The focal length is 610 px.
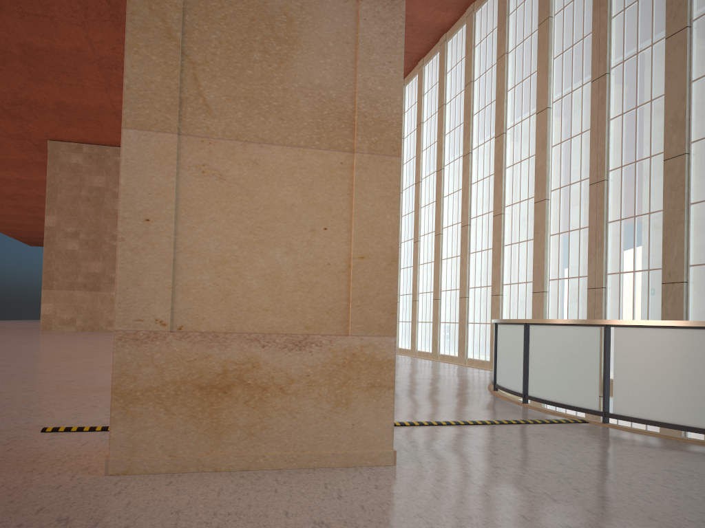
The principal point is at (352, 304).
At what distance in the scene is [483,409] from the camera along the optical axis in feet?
38.4

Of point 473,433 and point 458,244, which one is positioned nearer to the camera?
point 473,433

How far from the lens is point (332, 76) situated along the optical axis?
22.4 ft

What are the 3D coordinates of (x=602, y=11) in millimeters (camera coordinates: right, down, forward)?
(8263, -9700, 20171)

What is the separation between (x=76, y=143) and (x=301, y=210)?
5669 centimetres

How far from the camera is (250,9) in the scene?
6.62 m

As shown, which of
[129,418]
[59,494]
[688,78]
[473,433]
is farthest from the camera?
[688,78]

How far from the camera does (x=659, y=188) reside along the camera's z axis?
1759cm

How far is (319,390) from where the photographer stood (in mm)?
6696

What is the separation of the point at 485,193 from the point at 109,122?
1392 inches

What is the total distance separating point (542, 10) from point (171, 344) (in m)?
23.0

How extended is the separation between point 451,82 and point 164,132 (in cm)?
2860

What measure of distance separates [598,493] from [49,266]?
5799 centimetres

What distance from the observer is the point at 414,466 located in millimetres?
6859

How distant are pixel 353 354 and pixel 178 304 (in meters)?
1.96

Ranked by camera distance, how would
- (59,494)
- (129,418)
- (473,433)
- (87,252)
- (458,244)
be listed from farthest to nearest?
(87,252)
(458,244)
(473,433)
(129,418)
(59,494)

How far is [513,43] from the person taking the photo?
85.5ft

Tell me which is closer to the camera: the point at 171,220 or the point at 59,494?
the point at 59,494

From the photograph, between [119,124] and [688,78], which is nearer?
[688,78]

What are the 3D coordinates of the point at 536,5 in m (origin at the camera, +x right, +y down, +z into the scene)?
(7.36, -11.93, 24.36)

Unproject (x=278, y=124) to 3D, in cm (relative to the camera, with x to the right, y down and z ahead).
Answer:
(-81, -197, 667)

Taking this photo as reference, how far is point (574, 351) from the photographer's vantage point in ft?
36.1

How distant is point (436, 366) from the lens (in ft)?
75.5
